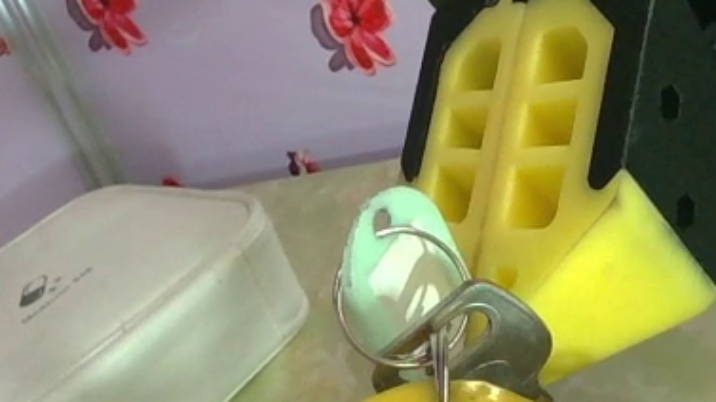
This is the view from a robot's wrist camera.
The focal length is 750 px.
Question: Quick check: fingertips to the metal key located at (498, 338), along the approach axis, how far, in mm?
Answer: 10 millimeters more.

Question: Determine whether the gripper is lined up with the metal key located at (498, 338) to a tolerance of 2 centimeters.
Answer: Yes

